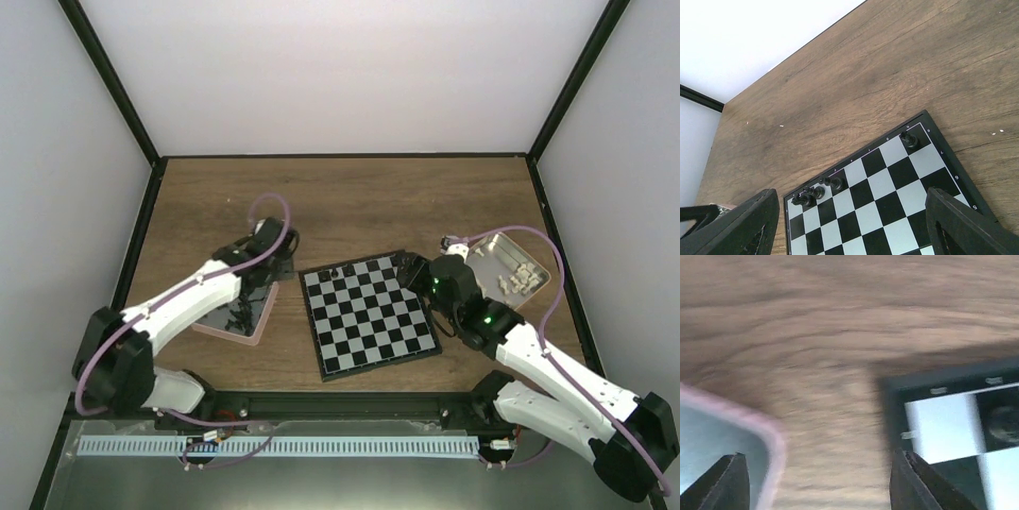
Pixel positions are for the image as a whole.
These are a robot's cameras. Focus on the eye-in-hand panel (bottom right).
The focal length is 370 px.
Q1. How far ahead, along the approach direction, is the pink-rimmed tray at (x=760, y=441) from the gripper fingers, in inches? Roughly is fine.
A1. 3 in from the fingertips.

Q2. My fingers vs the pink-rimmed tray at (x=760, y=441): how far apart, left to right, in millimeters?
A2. Approximately 32 mm left.

